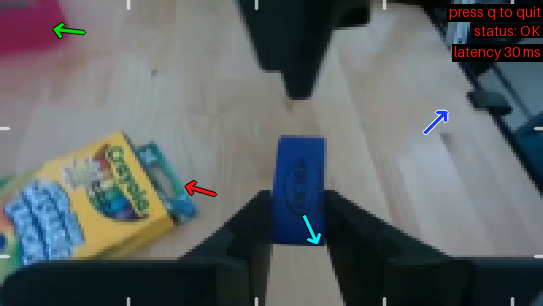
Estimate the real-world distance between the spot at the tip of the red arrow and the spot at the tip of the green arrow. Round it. The spot at the tip of the red arrow and the spot at the tip of the green arrow sit about 19 centimeters from each other.
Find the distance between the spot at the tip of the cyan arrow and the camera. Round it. From where the picture was taken, the spot at the tip of the cyan arrow is about 10 centimeters away.
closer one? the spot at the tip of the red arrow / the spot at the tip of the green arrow Out of the spot at the tip of the red arrow and the spot at the tip of the green arrow, closest to the camera is the spot at the tip of the red arrow.
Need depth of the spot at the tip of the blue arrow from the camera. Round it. The distance from the camera to the spot at the tip of the blue arrow comes out to 32 centimeters.
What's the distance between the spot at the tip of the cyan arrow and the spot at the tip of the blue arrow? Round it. Taking depth into account, the spot at the tip of the cyan arrow and the spot at the tip of the blue arrow are 30 centimeters apart.
